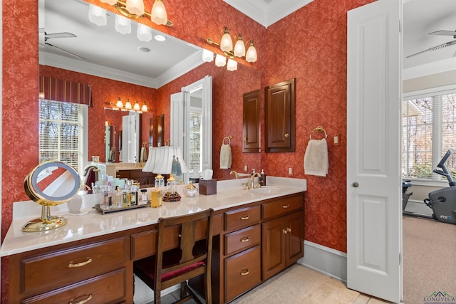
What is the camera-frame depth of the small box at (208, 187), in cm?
223.4
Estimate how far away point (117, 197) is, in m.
1.59
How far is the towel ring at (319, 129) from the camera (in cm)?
245.1
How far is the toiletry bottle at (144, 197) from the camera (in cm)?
181.9
